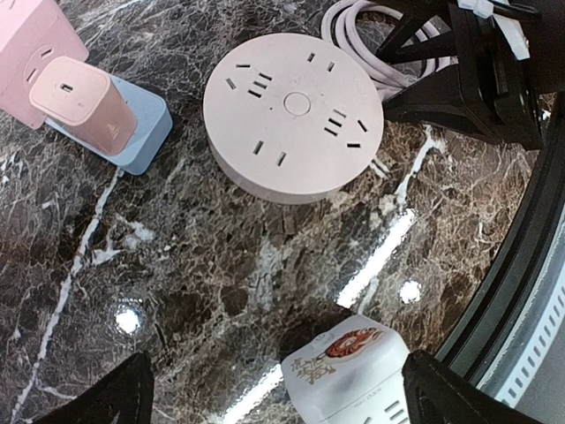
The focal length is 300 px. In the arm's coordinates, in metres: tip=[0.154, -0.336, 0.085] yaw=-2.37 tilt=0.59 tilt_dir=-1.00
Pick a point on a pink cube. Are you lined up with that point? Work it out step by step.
Pink cube: pixel (73, 92)
Going straight down, the gripper lands at: (264, 328)
Gap right in the image ≈ -0.087 m
Gap up in the image ≈ 0.106 m
Image right, in the arm's axes = (cos(yaw), sin(yaw)) = (cos(-2.37), sin(-2.37)) = (-0.717, -0.697)
Image up, in the arm's axes = (-sin(yaw), cos(yaw)) = (0.697, -0.717)
Move = gap right * image right + gap up * image up = -0.087 * (-0.717, -0.697) + 0.106 * (0.697, -0.717) = (0.136, -0.015) m
Goal = tip + move = (0.154, -0.336) + (0.136, -0.015) = (0.290, -0.351) m
Distance to move = sqrt(0.136^2 + (-0.015)^2) = 0.137 m
Lined up (within 0.02 m)? 0.137 >= 0.02, so no
